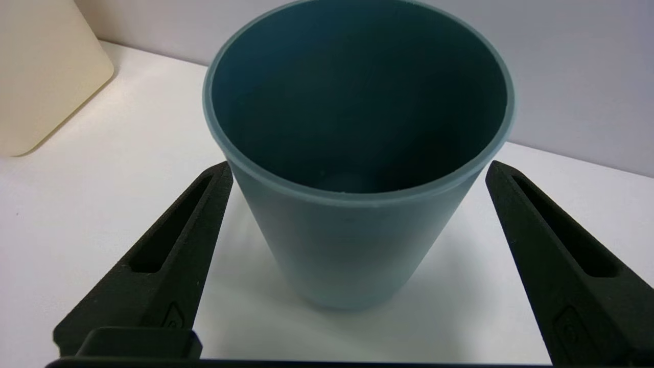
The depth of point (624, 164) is 197mm.
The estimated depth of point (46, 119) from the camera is 217mm.
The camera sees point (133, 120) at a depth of 228mm.
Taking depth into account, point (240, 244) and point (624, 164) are 230mm apart.
